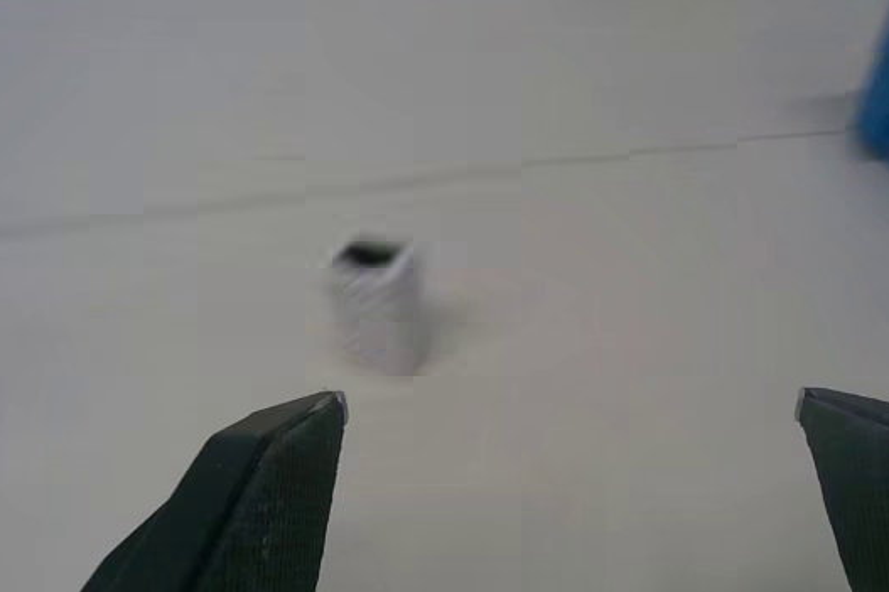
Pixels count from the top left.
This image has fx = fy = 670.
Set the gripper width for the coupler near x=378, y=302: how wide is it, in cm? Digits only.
2.2
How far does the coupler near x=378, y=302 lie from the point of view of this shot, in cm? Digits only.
16.5
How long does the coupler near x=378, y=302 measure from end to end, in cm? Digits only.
3.7
